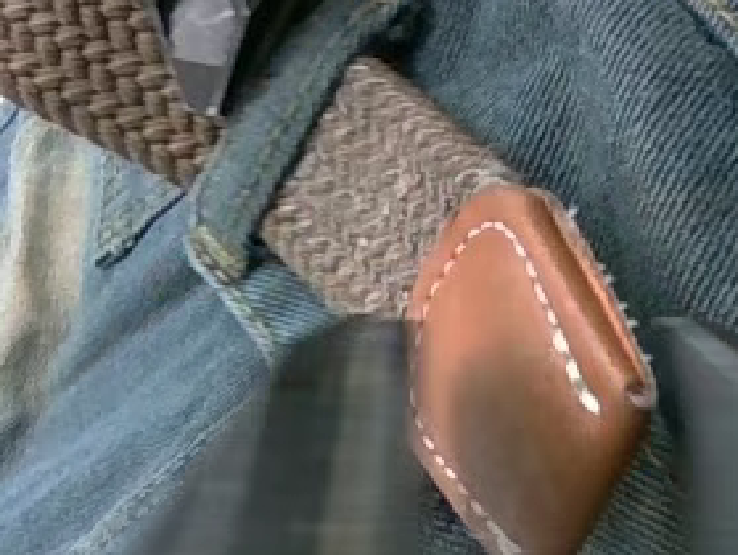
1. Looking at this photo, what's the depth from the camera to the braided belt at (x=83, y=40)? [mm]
171
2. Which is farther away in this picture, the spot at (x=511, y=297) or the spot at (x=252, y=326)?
spot at (x=252, y=326)
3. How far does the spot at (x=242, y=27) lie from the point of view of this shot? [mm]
147
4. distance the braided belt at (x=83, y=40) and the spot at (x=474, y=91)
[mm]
67
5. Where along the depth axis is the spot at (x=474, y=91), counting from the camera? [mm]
141
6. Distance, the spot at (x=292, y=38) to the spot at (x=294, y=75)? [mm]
7
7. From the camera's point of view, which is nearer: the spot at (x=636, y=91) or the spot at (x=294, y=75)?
spot at (x=636, y=91)
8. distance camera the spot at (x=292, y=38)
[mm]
155
